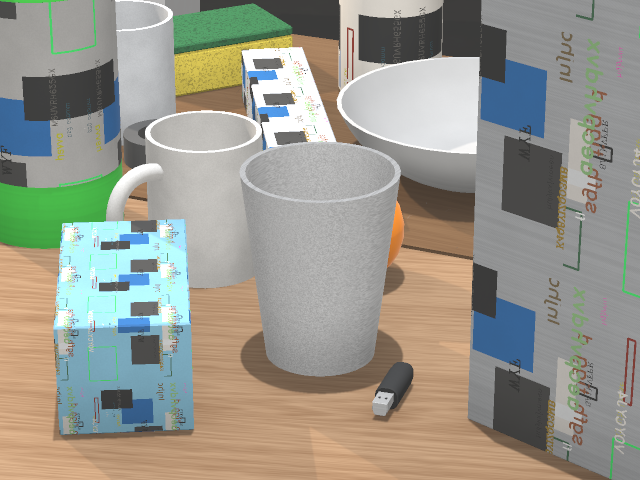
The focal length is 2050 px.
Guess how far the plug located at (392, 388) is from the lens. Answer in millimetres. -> 1055
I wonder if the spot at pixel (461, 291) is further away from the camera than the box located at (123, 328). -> Yes
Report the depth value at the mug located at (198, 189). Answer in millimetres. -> 1167
